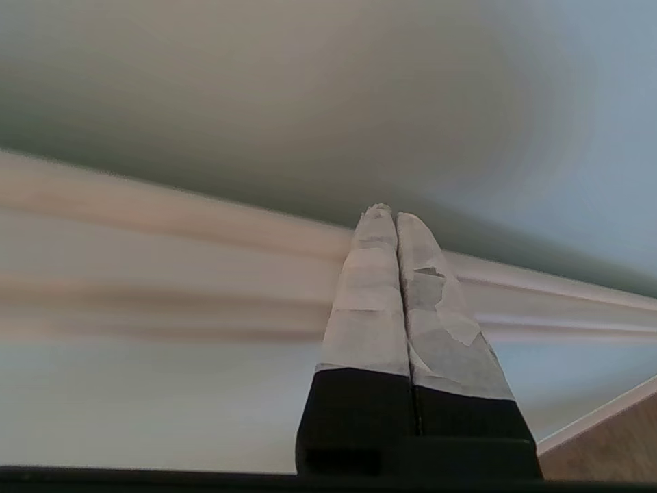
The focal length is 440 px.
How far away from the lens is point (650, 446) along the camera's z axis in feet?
1.942

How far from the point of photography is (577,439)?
0.666 metres

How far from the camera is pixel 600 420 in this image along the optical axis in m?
0.643

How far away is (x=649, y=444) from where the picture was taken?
59.2 centimetres

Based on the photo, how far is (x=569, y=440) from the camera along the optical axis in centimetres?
67.4
